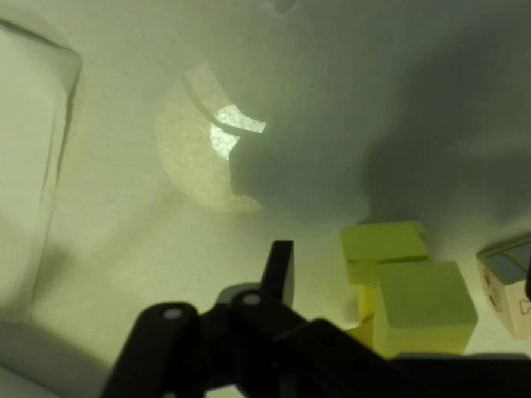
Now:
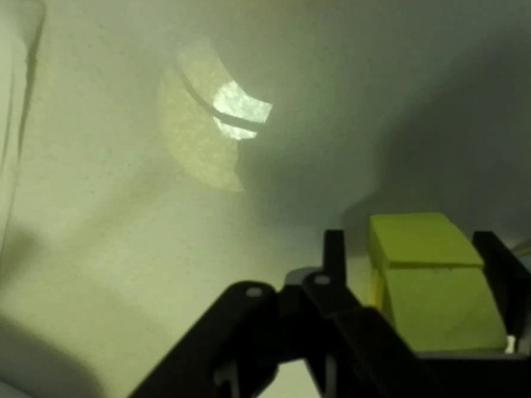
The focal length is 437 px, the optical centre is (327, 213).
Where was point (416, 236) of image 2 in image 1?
[395, 240]
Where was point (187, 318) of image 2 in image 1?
hidden
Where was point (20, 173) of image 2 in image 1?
[57, 198]
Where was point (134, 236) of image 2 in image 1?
[153, 249]
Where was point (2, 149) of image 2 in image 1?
[43, 178]
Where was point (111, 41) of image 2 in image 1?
[135, 87]
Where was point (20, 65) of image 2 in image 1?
[60, 109]
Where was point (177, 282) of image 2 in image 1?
[191, 288]
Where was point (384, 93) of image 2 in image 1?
[363, 121]
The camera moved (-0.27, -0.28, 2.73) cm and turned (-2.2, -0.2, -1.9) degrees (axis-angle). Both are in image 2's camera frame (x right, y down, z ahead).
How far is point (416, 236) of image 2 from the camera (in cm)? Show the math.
Same point in image 1: (395, 240)
Lens distortion: small
With the camera's turn undone = (395, 240) rotated by (2.2, 0.2, 1.9) degrees = (396, 225)
Shift in x = 396 − 416 = -20 px
Pixels from centre = 396 − 327 = 69 px
Depth = (focal length × move right − pixels from centre × move ahead) ÷ shift = (437 × (-0.27) − 69 × 2.73) ÷ (-20) = (-117.99 − 188.37) ÷ (-20) = -306.36 ÷ (-20) = 15.3 cm
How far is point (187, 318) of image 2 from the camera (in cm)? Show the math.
Same point in image 1: hidden, so can't triangulate
Estimated depth ≈ 18.3 cm
